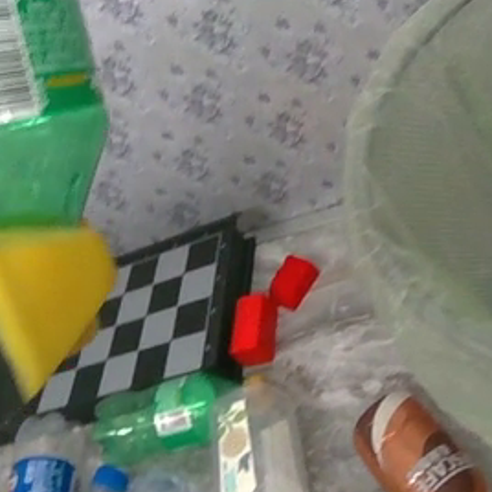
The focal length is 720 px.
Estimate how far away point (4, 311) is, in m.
0.152
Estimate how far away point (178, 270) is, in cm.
75.0
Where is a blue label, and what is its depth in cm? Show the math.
Location: (41, 480)
Endpoints: (11, 481), (72, 481)
Apparent size = 72 - 11 = 61 px
Real size ≈ 5.2 cm
Distance = focal length · real size / apparent size = 720 · 5.2 / 61 = 61.4 cm
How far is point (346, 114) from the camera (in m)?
0.696
